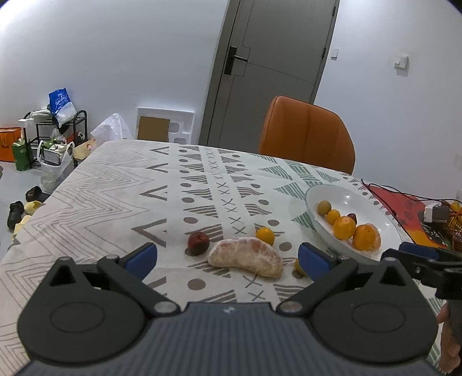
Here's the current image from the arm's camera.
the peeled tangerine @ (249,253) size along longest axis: 3 in
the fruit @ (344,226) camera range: 12 in
